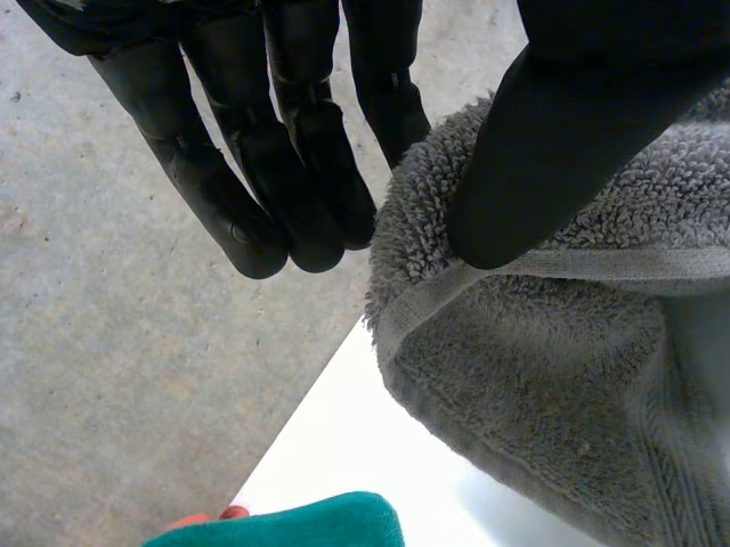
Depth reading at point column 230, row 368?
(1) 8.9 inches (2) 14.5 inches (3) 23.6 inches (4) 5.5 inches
(3) 23.6 inches

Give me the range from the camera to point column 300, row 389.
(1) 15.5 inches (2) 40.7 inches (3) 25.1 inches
(3) 25.1 inches

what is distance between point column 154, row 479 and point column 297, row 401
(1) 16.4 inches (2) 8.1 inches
(2) 8.1 inches

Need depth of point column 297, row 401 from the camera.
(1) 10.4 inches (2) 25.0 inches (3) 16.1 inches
(2) 25.0 inches

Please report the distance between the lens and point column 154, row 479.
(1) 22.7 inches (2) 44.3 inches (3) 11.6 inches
(1) 22.7 inches

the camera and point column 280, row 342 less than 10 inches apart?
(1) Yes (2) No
(2) No

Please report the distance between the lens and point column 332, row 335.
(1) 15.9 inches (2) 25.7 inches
(2) 25.7 inches

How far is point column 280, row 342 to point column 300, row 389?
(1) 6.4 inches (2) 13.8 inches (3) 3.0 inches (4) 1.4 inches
(3) 3.0 inches

